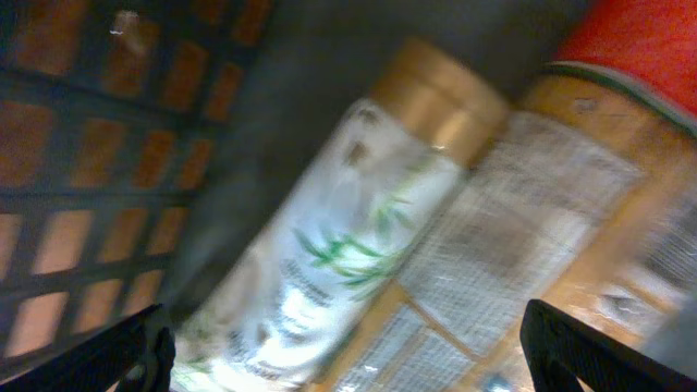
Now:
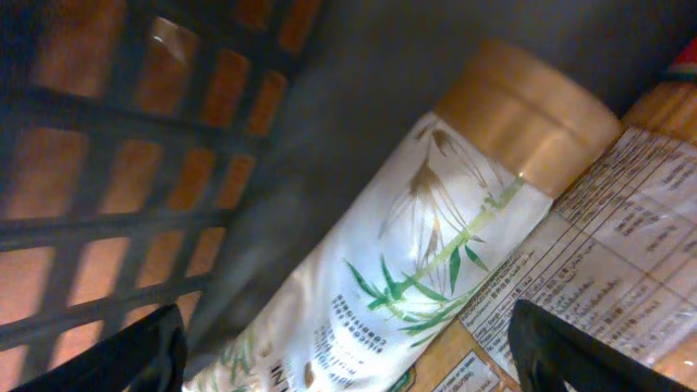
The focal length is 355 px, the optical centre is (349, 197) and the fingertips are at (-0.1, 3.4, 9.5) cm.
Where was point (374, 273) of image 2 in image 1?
[318, 232]
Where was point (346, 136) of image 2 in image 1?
[297, 121]
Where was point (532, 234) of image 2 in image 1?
[449, 198]
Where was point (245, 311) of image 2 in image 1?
[203, 286]
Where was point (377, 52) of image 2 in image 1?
[322, 47]
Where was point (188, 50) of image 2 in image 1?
[149, 42]
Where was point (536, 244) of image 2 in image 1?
[455, 208]
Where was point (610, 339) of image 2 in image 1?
[510, 280]
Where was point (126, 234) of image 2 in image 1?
[89, 208]
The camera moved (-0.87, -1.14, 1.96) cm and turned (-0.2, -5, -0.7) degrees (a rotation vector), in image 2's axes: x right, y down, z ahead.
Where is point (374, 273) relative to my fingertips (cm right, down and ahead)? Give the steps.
Same point in image 1: (318, 232)
Lens distortion: small
Without the rotation = (318, 232) rotated by (0.2, 5, 0.7) degrees = (349, 230)
Disparity in y = 230 - 273 = -43 px
Pixels from centre = 230 - 197 = 33 px
Depth = (focal length * move down - pixels from centre * move ahead) / disparity = (355 * (-1.14) - 33 * 1.96) / (-43) = (-404.7 - 64.68) / (-43) = -469.38 / (-43) = 10.9 cm
Right of the camera = (x - centre x) * depth / focal length = (374 - 349) * 10.9 / 355 = 0.8 cm
Down from the camera = (y - centre y) * depth / focal length = (273 - 197) * 10.9 / 355 = 2.3 cm
From the fingertips = (right, down, depth) - fingertips = (0.8, 2.3, 10.9) - (-0.1, 3.4, 9.5) = (0.9, -1.1, 1.4) cm
Is that point where the fingertips would close? no
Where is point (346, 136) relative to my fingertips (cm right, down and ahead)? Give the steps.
Same point in image 1: (297, 121)
Lens distortion: small
Without the rotation = (297, 121) rotated by (0.2, 5, 0.7) degrees = (329, 120)
Disparity in x = 329 - 346 = -17 px
Pixels from centre = 329 - 349 = -20 px
Depth = (focal length * move right - pixels from centre * move ahead) / disparity = (355 * (-0.87) - (-20) * 1.96) / (-17) = (-308.85 - (-39.2)) / (-17) = -269.65 / (-17) = 15.9 cm
Right of the camera = (x - centre x) * depth / focal length = (346 - 349) * 15.9 / 355 = -0.1 cm
Down from the camera = (y - centre y) * depth / focal length = (136 - 197) * 15.9 / 355 = -2.7 cm
From the fingertips = (right, down, depth) - fingertips = (-0.1, -2.7, 15.9) - (-0.1, 3.4, 9.5) = (0.0, -6.1, 6.4) cm
Is that point where the fingertips would close? no
